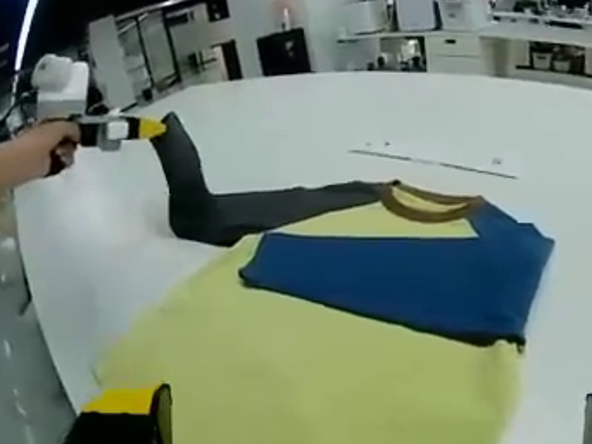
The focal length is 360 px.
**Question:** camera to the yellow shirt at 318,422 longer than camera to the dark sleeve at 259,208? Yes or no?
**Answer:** no

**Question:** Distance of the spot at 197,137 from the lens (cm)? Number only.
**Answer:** 95.0

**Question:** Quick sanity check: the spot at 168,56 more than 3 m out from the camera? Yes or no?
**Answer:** yes

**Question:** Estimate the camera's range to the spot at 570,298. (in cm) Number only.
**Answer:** 25.7

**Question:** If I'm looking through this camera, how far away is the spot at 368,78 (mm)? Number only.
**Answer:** 1099

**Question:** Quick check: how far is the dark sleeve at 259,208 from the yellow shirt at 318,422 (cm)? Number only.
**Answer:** 33.2

